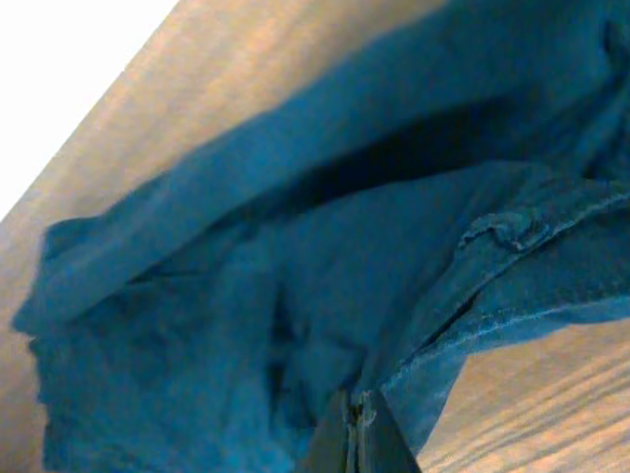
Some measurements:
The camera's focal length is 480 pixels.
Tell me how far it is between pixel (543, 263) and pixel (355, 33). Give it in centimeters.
Approximately 19.4 centimeters.

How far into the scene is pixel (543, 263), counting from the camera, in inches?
Approximately 7.8 inches.

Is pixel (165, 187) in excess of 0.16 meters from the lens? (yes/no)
Yes.

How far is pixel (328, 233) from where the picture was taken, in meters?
0.294 meters from the camera.

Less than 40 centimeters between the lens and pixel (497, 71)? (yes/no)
Yes.

